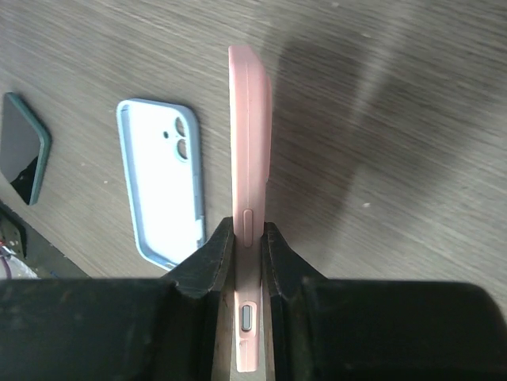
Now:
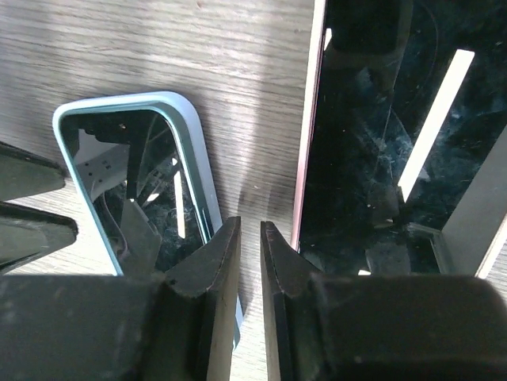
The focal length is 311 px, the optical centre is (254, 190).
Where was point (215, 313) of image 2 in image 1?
on the gripper
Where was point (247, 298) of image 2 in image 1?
hidden
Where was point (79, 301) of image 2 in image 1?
on the gripper
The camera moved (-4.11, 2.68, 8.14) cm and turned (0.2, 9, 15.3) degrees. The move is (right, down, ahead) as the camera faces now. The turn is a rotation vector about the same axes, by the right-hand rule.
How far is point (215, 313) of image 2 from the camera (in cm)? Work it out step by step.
Match in image 1: it moves with the camera, so can't triangulate
Depth by eye ~ 6.6 cm
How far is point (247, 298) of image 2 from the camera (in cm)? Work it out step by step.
Match in image 1: hidden, so can't triangulate
Depth by eye ~ 18.7 cm
